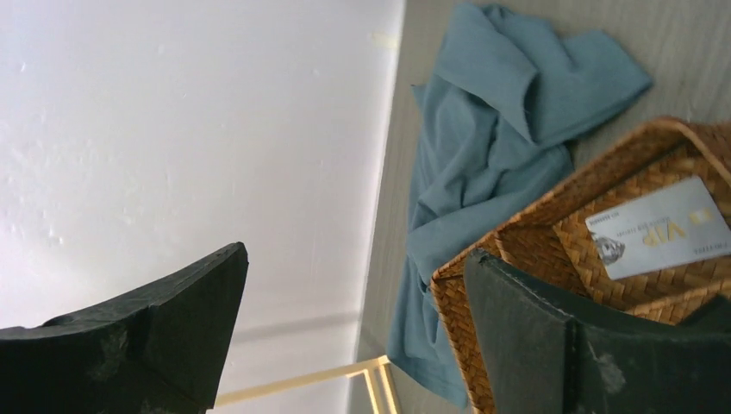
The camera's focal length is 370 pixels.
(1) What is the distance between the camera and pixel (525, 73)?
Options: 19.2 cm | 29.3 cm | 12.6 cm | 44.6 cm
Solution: 29.3 cm
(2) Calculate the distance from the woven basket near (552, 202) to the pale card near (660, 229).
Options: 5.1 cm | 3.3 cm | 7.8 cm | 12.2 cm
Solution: 7.8 cm
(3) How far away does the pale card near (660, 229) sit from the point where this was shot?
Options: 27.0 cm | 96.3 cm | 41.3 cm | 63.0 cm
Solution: 27.0 cm
